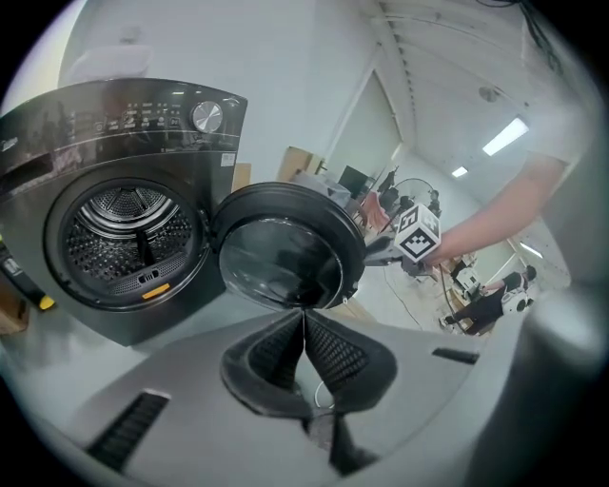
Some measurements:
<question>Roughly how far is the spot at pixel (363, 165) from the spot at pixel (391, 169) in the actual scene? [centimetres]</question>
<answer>227.5</answer>
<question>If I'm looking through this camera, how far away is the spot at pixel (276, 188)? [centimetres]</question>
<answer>30.5</answer>
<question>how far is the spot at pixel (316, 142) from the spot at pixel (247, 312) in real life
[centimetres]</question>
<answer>173.7</answer>
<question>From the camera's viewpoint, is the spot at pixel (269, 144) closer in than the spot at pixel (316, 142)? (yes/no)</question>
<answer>yes</answer>
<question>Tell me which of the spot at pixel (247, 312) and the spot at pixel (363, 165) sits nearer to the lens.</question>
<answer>spot at pixel (247, 312)</answer>
